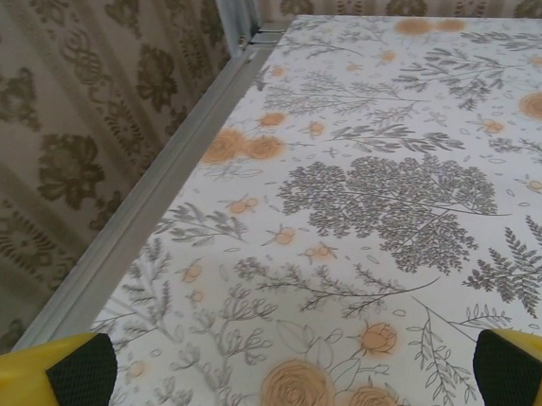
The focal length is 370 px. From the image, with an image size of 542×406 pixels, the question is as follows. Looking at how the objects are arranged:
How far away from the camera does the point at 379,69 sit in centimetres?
37.7

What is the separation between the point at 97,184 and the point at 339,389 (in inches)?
11.11

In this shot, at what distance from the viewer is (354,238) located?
25.4cm

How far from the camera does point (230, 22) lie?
0.504m

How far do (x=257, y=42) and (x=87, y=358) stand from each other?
1.562ft

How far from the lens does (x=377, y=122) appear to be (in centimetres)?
32.5

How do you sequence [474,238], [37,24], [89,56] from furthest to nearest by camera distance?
[89,56] > [37,24] > [474,238]

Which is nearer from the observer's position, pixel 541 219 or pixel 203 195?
pixel 541 219

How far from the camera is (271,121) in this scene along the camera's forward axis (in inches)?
13.88

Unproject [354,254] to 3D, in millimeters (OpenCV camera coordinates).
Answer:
(56, 34, 245)

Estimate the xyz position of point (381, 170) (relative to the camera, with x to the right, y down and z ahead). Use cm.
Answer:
(8.7, -2.5, 28.8)

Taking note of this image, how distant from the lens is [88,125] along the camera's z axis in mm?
336

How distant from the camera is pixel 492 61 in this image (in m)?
0.353

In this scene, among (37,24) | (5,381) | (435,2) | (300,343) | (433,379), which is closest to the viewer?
(5,381)

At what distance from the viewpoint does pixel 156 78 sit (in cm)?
40.6

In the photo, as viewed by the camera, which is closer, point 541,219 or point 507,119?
point 541,219

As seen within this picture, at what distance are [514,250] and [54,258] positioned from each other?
355 mm

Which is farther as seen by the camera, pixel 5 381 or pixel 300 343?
pixel 300 343

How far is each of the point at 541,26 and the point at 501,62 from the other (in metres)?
0.079

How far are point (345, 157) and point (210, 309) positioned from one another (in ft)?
0.527

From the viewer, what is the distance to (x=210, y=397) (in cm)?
20.4

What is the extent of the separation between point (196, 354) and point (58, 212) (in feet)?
0.616

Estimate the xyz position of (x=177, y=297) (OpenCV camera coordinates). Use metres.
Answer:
(-0.063, 0.064, 0.249)
